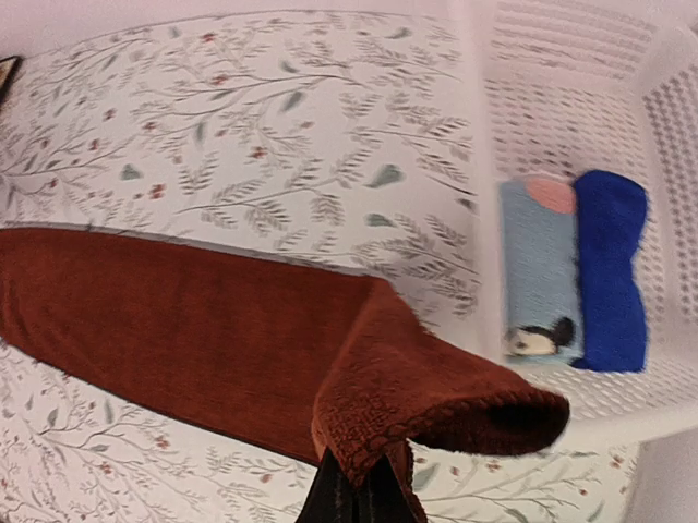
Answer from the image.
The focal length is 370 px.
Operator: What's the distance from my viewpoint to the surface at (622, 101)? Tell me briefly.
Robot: 297 mm from the camera.
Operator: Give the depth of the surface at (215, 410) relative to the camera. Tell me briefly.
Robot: Its depth is about 279 mm.
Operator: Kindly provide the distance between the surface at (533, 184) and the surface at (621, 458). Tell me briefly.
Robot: Roughly 265 mm in a straight line.
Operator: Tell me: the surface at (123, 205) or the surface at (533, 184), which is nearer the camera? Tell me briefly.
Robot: Pretty sure it's the surface at (533, 184).
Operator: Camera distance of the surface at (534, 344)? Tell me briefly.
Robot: It's about 207 mm away.
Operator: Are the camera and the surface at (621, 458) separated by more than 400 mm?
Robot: no
